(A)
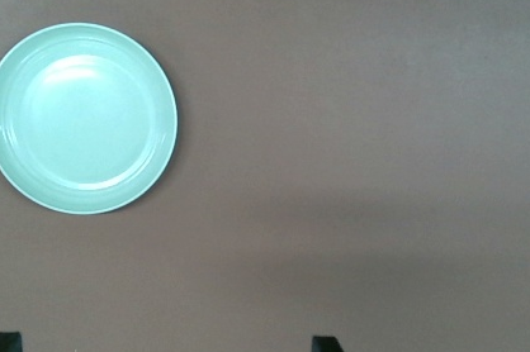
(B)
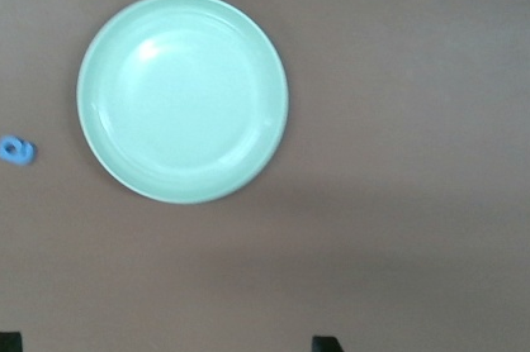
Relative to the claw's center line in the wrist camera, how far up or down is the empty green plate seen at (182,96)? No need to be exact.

9 cm up.

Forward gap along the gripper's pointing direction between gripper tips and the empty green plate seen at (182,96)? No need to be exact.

34 cm.

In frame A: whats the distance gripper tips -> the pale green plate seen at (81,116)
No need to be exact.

40 cm.

